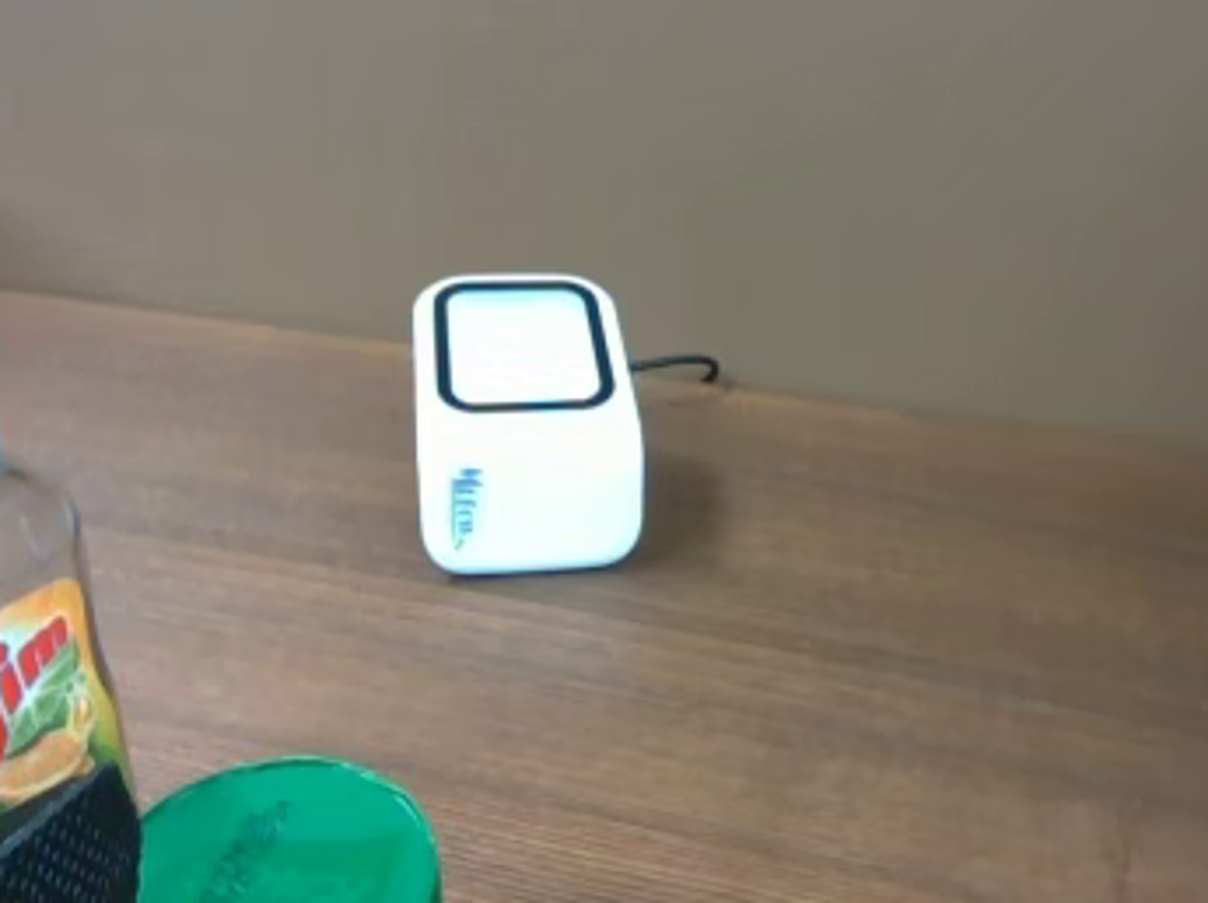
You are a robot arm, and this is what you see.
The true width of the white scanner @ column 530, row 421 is 8.7 centimeters.
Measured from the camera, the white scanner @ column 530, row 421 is 44.8 centimeters away.
